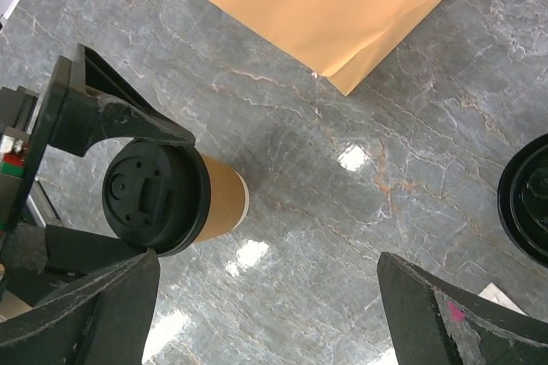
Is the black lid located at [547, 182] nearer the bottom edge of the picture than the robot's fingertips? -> No.
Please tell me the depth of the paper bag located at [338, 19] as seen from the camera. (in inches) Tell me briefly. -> 8.8in or so.
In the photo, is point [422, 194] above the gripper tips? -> Yes.
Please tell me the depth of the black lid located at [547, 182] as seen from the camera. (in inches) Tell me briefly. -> 9.8in or so.
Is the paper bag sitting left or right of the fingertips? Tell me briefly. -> From what I can see, right.
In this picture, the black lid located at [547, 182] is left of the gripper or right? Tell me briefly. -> Hmm, right.
